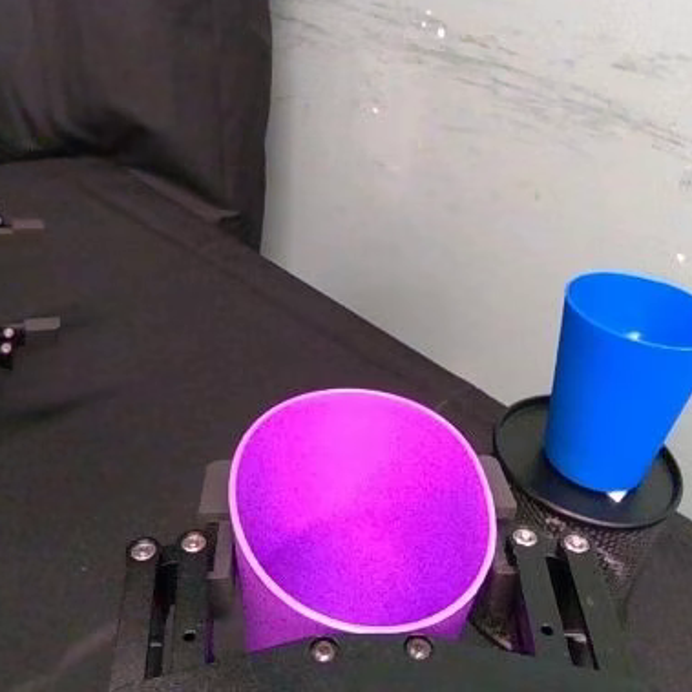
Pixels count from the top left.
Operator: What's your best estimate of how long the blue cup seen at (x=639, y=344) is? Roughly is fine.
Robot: I'd say 9 cm.
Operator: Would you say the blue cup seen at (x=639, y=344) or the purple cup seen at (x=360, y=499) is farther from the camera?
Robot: I think the blue cup.
